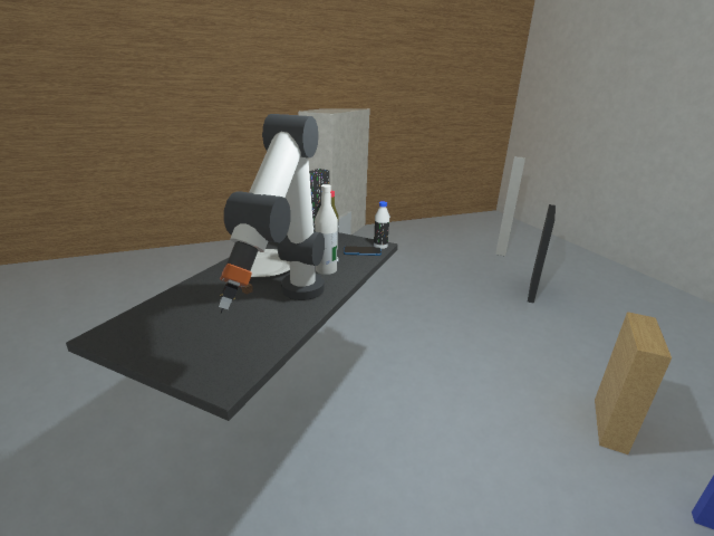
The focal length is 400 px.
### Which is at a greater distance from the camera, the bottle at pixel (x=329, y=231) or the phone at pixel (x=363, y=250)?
The phone is more distant.

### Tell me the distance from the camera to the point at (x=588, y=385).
Approximately 2.14 metres.

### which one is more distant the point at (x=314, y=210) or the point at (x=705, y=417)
I'd go with the point at (x=705, y=417).

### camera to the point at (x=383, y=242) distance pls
1.62 metres, roughly.

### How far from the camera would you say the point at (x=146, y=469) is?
Looks like 1.61 metres.

